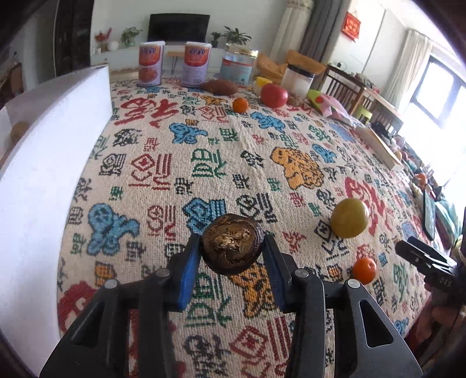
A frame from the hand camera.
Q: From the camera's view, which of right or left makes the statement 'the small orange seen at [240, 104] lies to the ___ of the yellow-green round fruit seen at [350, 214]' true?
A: left
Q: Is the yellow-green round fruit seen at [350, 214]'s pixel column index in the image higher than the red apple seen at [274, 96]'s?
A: yes
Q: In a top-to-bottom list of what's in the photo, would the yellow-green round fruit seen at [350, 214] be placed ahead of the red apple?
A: no
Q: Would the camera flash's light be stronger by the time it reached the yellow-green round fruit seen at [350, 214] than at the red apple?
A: yes
